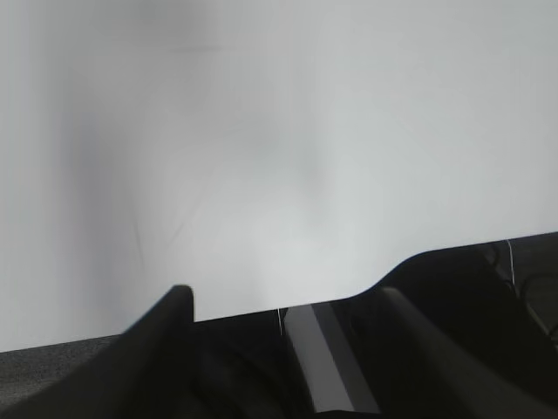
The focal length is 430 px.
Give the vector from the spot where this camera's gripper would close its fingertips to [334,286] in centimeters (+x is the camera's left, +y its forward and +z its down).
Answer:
(-3.5, 16.5, 2.9)

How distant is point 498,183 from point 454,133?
45 mm

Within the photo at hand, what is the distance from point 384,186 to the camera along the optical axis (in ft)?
0.922

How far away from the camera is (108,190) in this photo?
27.0 cm

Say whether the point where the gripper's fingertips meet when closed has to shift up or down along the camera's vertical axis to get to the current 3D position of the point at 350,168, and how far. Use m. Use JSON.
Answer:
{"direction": "up", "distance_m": 0.049}

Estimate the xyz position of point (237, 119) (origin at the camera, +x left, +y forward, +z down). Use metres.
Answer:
(0.026, 0.271, -0.048)

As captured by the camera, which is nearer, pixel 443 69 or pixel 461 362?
pixel 461 362

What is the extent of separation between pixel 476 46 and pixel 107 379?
283 mm

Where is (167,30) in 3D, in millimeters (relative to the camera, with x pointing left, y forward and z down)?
(68, 263, -100)

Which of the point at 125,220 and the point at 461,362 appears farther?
the point at 125,220

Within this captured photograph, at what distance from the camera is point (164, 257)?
277 millimetres

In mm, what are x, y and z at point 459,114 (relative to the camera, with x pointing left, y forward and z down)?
(-117, 279, -52)

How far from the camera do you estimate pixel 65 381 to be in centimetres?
7.4

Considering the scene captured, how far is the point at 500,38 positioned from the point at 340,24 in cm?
10.3

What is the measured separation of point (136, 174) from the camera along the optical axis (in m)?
0.270

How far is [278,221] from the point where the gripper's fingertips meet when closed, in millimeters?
159

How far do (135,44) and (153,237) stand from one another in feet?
0.392

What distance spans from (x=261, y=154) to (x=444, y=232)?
132mm

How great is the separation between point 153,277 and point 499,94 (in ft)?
0.828

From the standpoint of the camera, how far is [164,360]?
0.093 metres

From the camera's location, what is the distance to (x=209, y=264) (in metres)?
0.279

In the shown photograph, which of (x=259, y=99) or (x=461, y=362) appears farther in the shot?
(x=259, y=99)

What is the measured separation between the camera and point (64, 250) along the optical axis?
27.2cm

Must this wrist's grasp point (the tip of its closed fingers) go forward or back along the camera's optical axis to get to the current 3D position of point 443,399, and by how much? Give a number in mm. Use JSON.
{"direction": "back", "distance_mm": 45}

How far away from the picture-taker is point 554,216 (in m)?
0.290
